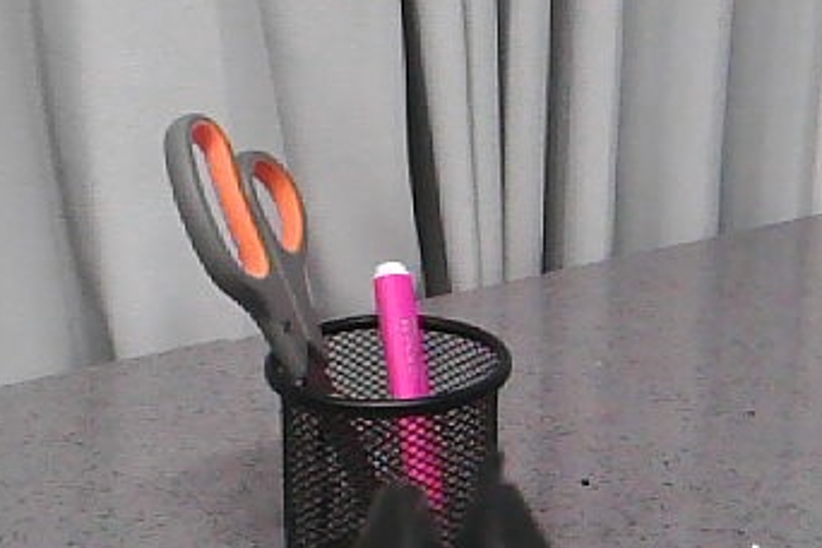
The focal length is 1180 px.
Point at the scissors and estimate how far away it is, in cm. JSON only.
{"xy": [263, 272], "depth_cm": 41.6}
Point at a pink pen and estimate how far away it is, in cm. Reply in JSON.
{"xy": [390, 280], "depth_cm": 45.2}
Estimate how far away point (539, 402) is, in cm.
62.2
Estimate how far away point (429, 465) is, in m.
0.404
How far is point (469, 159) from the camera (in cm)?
80.6
